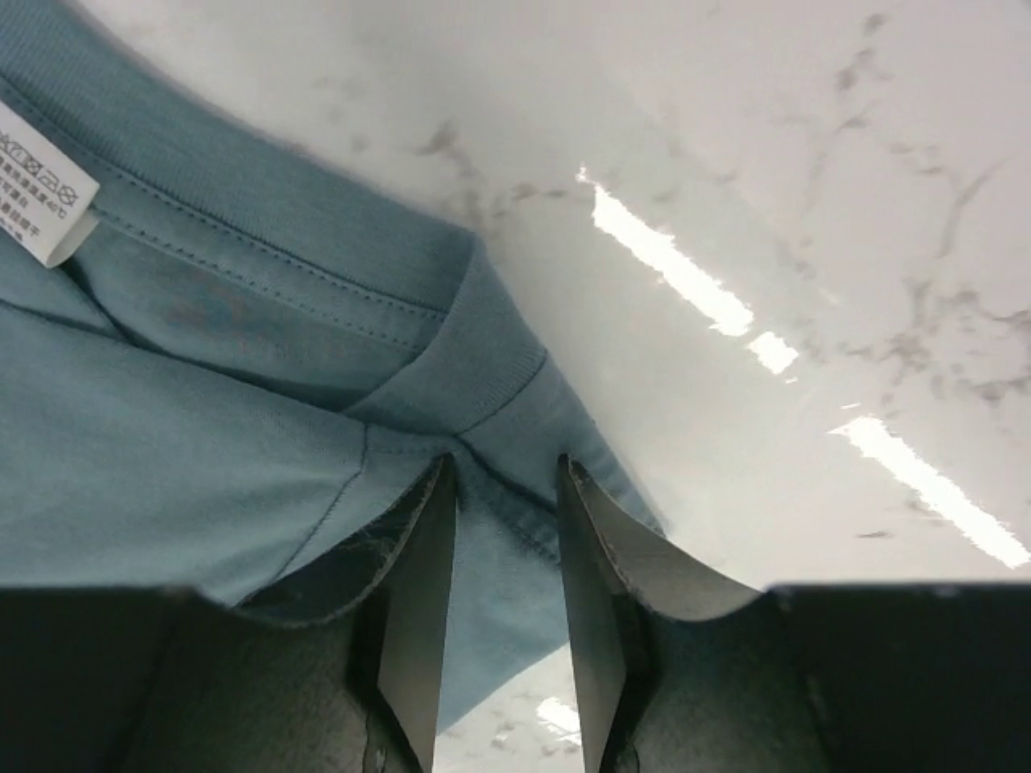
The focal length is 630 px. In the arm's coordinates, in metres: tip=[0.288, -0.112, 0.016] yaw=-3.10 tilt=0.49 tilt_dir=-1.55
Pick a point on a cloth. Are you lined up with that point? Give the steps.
Cloth: pixel (266, 338)
Going straight down, the gripper lands at: (504, 460)
Offset right in the picture ≈ -0.054 m
Offset up in the picture ≈ 0.032 m
Picture right, in the arm's axes = (cos(yaw), sin(yaw)) = (cos(-3.10), sin(-3.10)) = (-0.999, -0.042)
Picture up, in the arm's axes = (-sin(yaw), cos(yaw)) = (0.042, -0.999)
Move = offset right × picture right + offset up × picture up = -0.054 × (-0.999, -0.042) + 0.032 × (0.042, -0.999) = (0.055, -0.030) m
New position = tip + move = (0.288, -0.112) + (0.055, -0.030) = (0.343, -0.142) m
Length of the move = √(0.055² + (-0.030)²) = 0.063 m
Lined up (within 0.02 m)? 0.063 ≥ 0.02, so no
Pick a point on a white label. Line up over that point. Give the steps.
White label: pixel (49, 194)
Going straight down, the gripper lands at: (504, 460)
Offset right in the picture ≈ -0.092 m
Offset up in the picture ≈ 0.065 m
Picture right, in the arm's axes = (cos(yaw), sin(yaw)) = (cos(-3.10), sin(-3.10)) = (-0.999, -0.042)
Picture up, in the arm's axes = (-sin(yaw), cos(yaw)) = (0.042, -0.999)
Move = offset right × picture right + offset up × picture up = -0.092 × (-0.999, -0.042) + 0.065 × (0.042, -0.999) = (0.095, -0.061) m
New position = tip + move = (0.288, -0.112) + (0.095, -0.061) = (0.383, -0.173) m
Length of the move = √(0.095² + (-0.061)²) = 0.113 m
Lined up already (within 0.02 m)? 0.113 ≥ 0.02, so no
